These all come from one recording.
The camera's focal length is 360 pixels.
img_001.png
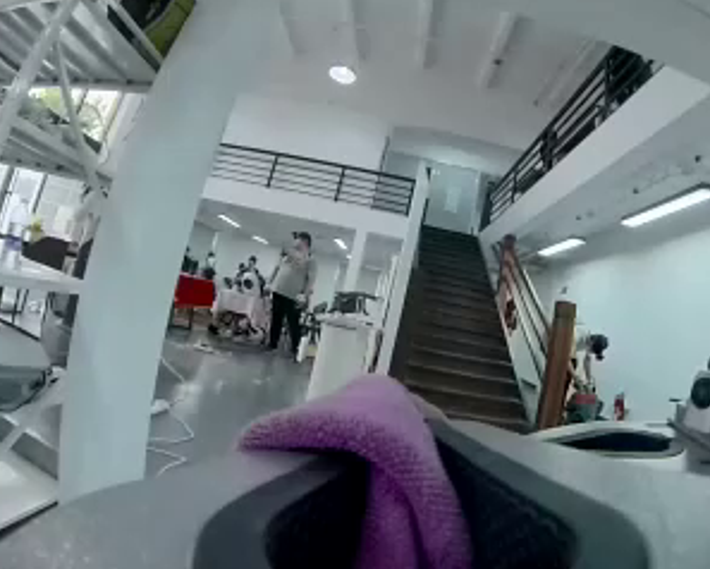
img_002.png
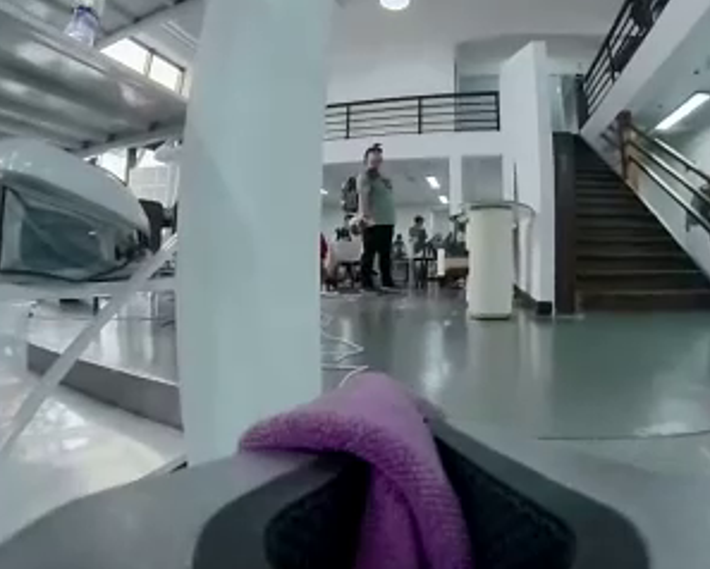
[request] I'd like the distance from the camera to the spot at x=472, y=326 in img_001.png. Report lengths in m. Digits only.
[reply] 4.21
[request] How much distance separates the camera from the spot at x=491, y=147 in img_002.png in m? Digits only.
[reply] 5.74
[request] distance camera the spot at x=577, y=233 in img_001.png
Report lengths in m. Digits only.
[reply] 4.63
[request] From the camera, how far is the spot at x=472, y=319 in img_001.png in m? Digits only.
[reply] 4.32
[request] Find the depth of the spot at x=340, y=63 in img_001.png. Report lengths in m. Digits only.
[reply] 6.64
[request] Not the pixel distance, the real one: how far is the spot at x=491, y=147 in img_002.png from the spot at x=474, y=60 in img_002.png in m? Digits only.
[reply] 1.74
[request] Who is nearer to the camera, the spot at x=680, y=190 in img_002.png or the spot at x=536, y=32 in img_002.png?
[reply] spot at x=680, y=190 in img_002.png
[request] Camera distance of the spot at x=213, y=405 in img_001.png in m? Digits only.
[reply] 2.46
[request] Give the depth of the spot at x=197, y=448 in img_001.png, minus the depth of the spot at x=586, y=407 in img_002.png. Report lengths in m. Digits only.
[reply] 1.00
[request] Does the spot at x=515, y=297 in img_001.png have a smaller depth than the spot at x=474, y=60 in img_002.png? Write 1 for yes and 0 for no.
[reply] 1
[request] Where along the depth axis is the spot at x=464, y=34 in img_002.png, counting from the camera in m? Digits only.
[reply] 5.52
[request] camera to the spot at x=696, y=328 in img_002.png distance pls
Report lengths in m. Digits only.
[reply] 1.41
